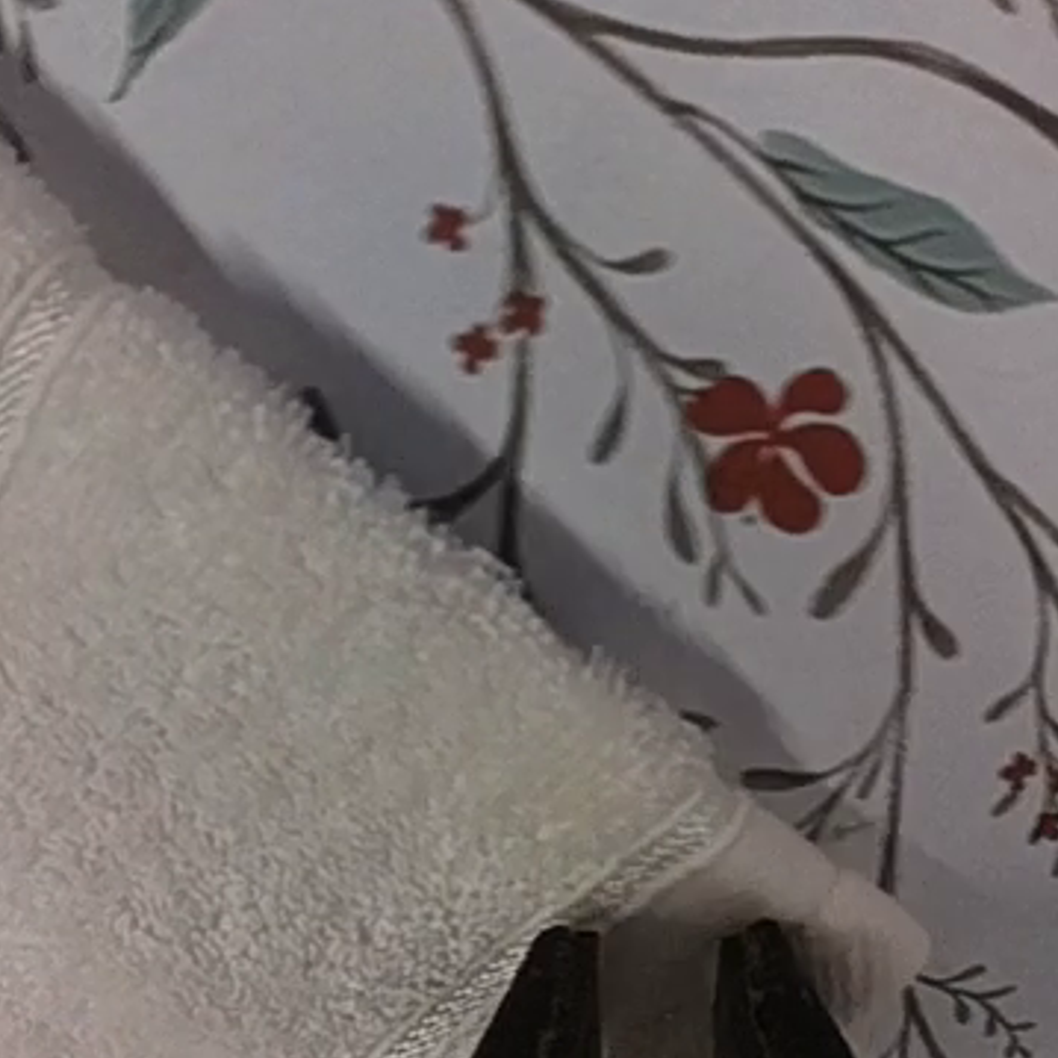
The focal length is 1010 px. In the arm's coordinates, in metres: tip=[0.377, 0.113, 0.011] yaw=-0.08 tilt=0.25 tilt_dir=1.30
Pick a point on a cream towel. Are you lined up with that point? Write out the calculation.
Cream towel: at (151, 797)
Where the gripper would land: (657, 964)
Gap right in the picture ~ -0.049 m
Gap up in the picture ~ 0.021 m
Picture right, in the arm's axes = (cos(yaw), sin(yaw)) = (cos(-0.08), sin(-0.08)) = (0.997, -0.080)
Picture up, in the arm's axes = (-sin(yaw), cos(yaw)) = (0.080, 0.997)
Move = gap right * picture right + gap up * picture up = -0.049 * (0.997, -0.080) + 0.021 * (0.080, 0.997) = (-0.047, 0.025) m
Goal = tip + move = (0.377, 0.113) + (-0.047, 0.025) = (0.330, 0.138) m
Distance to move = sqrt((-0.047)**2 + 0.025**2) = 0.053 m
Lined up (within 0.02 m)? 0.053 >= 0.02, so no
